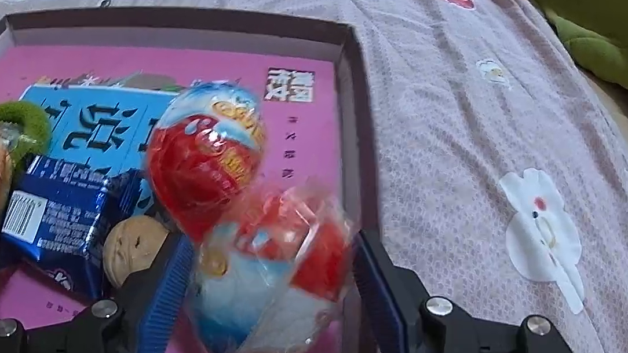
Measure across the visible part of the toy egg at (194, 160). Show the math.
Physical size: about 6.0 cm
Edges: (160, 202), (251, 93)
Size in the image = sqrt((251 - 160)^2 + (202 - 93)^2) = 142 px
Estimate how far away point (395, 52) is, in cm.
26.7
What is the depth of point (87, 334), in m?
0.063
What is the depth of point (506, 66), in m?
0.270
